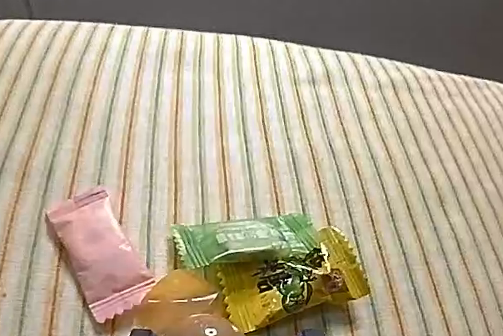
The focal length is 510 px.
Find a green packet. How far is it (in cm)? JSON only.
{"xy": [241, 237], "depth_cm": 16.9}
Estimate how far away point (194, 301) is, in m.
0.15
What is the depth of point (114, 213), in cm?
17.6
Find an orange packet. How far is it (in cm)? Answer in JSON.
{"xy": [183, 296], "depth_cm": 15.0}
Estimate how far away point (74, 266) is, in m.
0.16
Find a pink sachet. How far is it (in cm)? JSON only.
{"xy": [97, 255], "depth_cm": 16.0}
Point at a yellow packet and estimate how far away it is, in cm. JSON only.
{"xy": [291, 284], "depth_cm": 16.0}
